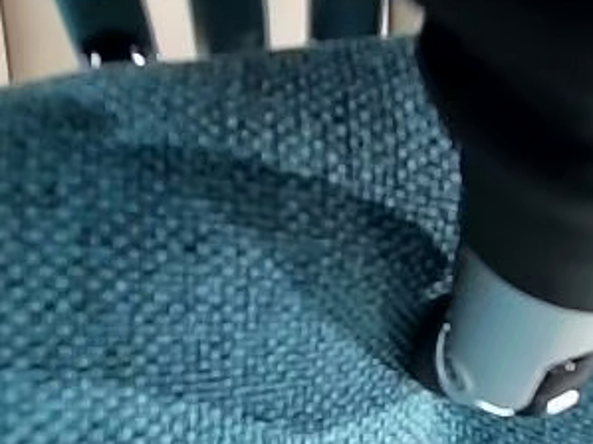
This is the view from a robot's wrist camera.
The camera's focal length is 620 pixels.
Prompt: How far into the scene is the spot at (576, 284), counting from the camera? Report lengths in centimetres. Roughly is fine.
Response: Around 7 centimetres

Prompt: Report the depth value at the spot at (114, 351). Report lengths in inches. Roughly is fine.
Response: Around 4 inches

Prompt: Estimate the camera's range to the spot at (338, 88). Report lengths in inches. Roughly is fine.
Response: Around 4 inches

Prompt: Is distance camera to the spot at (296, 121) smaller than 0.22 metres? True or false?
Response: True

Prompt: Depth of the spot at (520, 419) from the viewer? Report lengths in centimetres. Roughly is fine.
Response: Around 11 centimetres

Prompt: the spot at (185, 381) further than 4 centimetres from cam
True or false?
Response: True

